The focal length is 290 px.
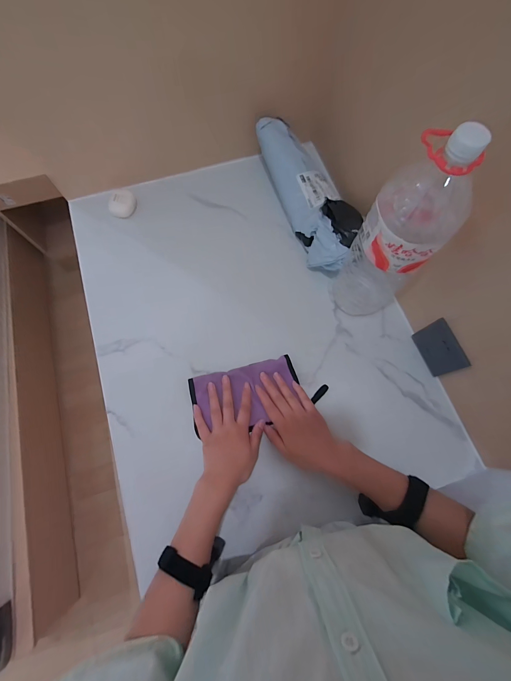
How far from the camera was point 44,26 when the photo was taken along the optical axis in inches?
16.76

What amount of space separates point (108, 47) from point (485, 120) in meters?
0.573

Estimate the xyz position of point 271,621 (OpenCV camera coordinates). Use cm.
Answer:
(1.4, 24.0, 24.3)

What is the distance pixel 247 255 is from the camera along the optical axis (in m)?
0.617

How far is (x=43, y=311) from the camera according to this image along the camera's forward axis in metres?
1.359

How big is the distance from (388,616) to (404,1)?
66.0 centimetres

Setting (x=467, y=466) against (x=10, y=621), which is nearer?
(x=467, y=466)

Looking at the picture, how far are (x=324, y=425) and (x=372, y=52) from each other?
1.838 feet

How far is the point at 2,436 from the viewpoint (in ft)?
3.319

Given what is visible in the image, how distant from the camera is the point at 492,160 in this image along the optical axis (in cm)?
33.4

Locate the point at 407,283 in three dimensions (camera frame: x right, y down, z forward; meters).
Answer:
(0.272, -0.101, 0.510)

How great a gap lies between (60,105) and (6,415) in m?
1.053

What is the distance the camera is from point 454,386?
0.487m

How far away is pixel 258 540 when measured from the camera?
17.48 inches

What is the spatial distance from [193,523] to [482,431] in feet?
1.515

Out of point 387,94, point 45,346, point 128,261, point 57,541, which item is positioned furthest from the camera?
point 45,346

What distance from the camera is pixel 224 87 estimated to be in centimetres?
53.5

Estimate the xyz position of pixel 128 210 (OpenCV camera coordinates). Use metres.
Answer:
(-0.268, -0.274, 0.602)

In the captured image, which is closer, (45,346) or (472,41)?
(472,41)

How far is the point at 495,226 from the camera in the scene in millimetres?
346

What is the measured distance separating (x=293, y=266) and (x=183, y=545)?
503 millimetres

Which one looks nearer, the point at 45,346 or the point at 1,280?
the point at 1,280

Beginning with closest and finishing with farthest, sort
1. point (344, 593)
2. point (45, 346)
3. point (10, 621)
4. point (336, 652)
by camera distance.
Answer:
point (336, 652) < point (344, 593) < point (10, 621) < point (45, 346)
